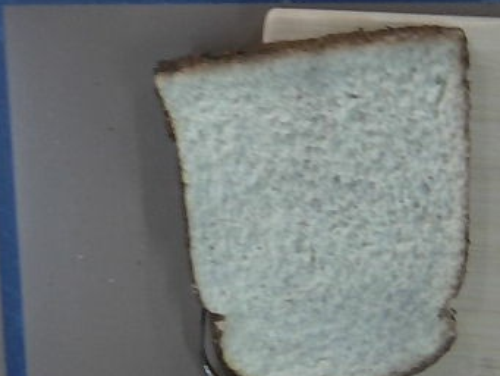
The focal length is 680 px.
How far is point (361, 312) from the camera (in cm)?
25.1
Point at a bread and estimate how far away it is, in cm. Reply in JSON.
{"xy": [324, 149], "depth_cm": 23.7}
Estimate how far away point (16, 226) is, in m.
0.291
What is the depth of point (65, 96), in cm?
27.4
